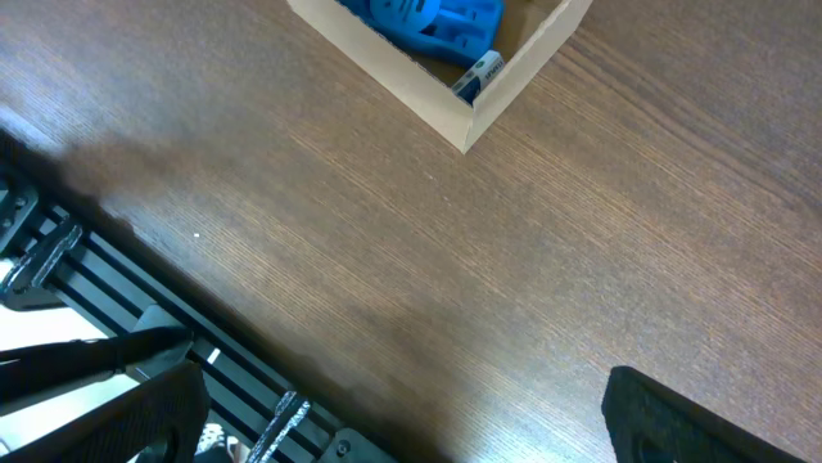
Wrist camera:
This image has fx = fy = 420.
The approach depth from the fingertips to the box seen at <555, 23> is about 20.2 cm.
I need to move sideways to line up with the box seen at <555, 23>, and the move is 8.6 cm to the right.
